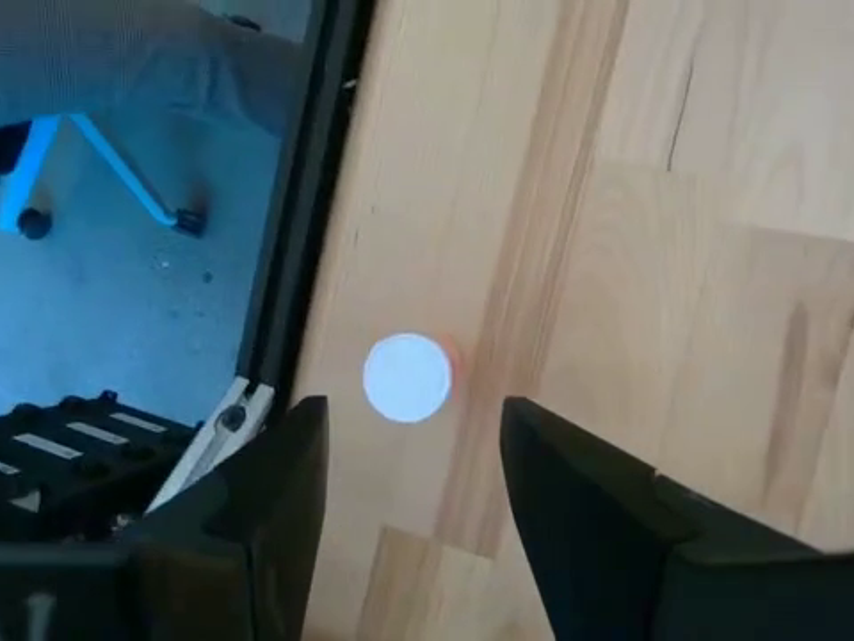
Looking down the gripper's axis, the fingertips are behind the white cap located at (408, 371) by 2.3 inches.
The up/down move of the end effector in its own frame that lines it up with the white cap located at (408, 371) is 0.8 inches down.
